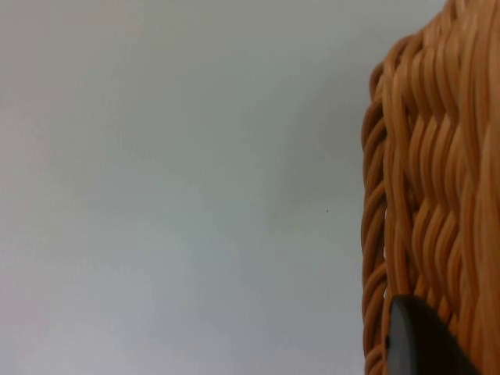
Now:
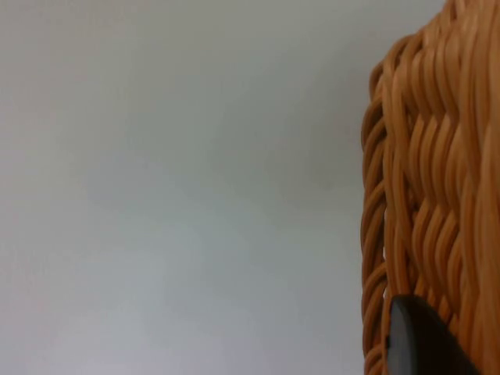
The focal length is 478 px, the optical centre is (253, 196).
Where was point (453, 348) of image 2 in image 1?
on the gripper
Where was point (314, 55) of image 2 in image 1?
[259, 96]
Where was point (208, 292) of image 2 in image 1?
[164, 317]
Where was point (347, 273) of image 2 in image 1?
[298, 295]
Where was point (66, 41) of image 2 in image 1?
[26, 85]
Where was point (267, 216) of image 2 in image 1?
[220, 243]
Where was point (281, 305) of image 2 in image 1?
[236, 328]
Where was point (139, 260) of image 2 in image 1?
[96, 287]
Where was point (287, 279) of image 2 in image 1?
[241, 302]
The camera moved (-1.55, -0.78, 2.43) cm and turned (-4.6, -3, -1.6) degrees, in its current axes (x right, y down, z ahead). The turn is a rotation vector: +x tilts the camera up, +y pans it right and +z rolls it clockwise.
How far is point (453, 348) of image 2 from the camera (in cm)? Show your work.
Same point in image 1: it moves with the camera, so can't triangulate
Estimated depth ≈ 11.5 cm
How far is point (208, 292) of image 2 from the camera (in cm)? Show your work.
Same point in image 1: (164, 317)
Lens distortion: small
With the camera's turn undone = (164, 317) rotated by (4.6, 3, 1.6) degrees = (188, 274)
Shift in x = 188 - 208 = -20 px
Pixels from centre = 188 - 253 = -65 px
Depth = (focal length * move right - pixels from centre * move ahead) / shift = (478 * (-1.55) - (-65) * 2.43) / (-20) = (-740.9 - (-157.95)) / (-20) = -582.95 / (-20) = 29.1 cm
